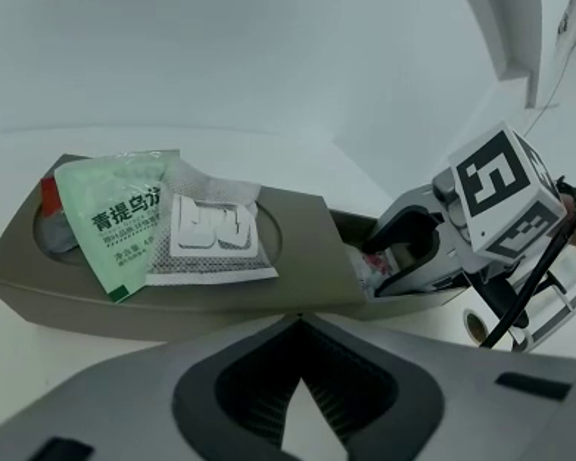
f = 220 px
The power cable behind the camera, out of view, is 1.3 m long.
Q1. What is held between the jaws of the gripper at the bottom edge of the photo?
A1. nothing

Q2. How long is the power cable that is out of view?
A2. The power cable is 1.3 m long.

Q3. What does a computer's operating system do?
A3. It manages the computer's hardware and lets other programs run.

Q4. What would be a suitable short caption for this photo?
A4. Two grippers near a box of packets

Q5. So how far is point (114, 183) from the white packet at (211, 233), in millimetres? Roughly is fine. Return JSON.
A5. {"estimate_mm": 73}

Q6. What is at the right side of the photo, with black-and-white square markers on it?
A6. another robotic gripper

